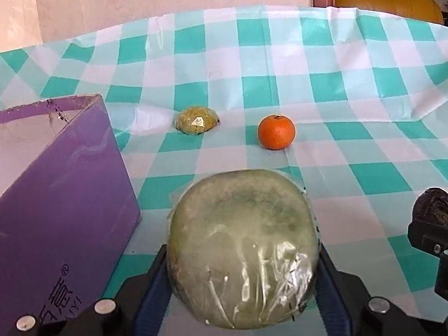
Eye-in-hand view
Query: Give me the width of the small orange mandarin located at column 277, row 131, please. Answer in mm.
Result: 46
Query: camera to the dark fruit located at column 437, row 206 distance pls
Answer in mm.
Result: 158
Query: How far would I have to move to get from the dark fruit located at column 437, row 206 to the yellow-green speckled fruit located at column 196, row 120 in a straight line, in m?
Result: 0.316
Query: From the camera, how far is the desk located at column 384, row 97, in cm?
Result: 42.5
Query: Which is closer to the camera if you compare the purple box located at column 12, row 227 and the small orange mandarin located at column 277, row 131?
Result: purple box
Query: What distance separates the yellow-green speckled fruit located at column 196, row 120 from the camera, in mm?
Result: 387
